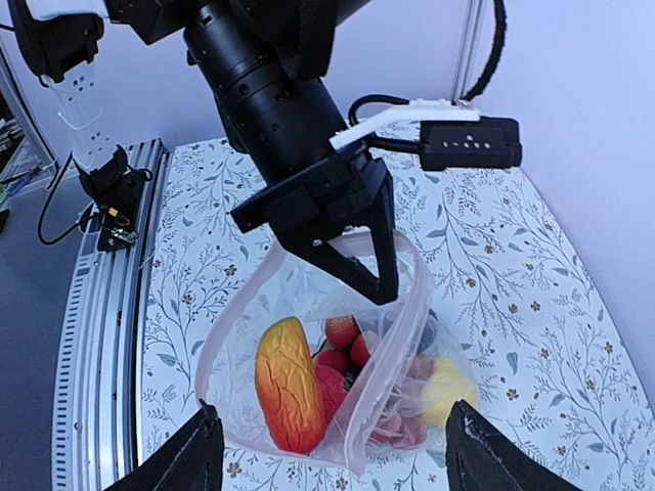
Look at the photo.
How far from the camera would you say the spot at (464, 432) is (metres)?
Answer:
0.078 metres
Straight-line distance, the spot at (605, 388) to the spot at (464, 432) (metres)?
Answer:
0.480 metres
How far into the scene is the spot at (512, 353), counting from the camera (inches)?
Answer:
16.0 inches
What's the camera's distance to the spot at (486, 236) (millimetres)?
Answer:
526 millimetres
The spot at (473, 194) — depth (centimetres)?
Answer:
58.4 centimetres
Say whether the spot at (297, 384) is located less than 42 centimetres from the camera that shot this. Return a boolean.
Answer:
true
